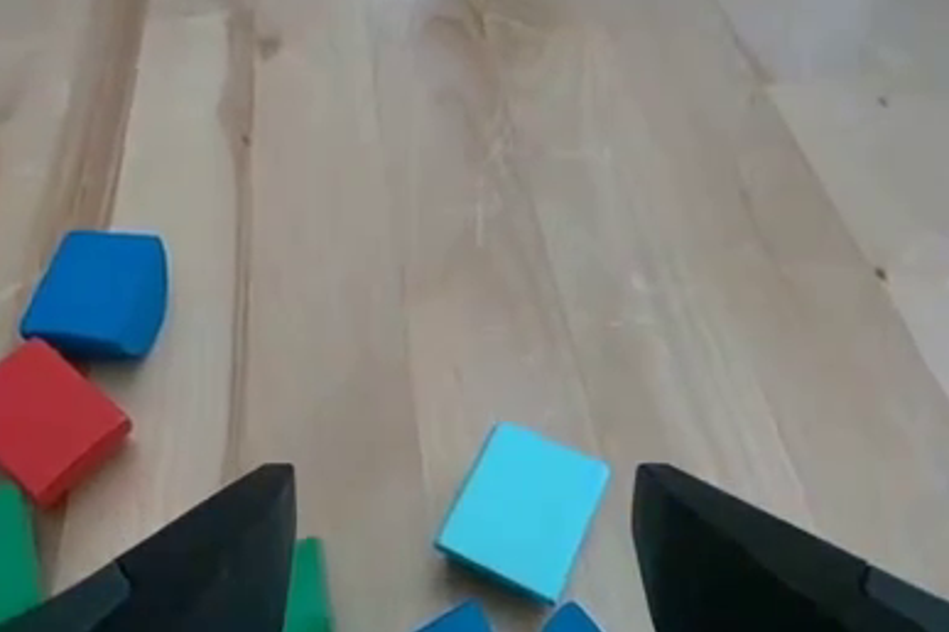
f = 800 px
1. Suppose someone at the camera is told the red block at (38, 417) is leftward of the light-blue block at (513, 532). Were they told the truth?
yes
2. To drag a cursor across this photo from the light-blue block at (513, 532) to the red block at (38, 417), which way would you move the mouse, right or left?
left
